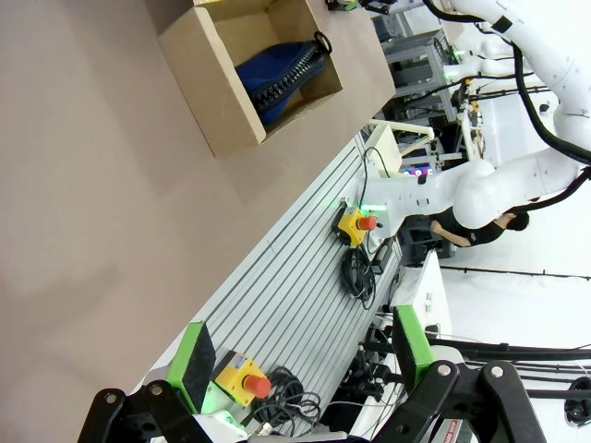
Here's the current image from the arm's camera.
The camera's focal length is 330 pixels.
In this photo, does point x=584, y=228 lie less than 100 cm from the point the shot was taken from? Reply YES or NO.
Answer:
NO.
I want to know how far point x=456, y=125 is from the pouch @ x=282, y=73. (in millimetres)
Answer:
2554
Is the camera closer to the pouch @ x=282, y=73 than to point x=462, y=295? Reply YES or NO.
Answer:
YES.
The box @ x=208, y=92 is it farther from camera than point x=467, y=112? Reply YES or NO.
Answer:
NO.
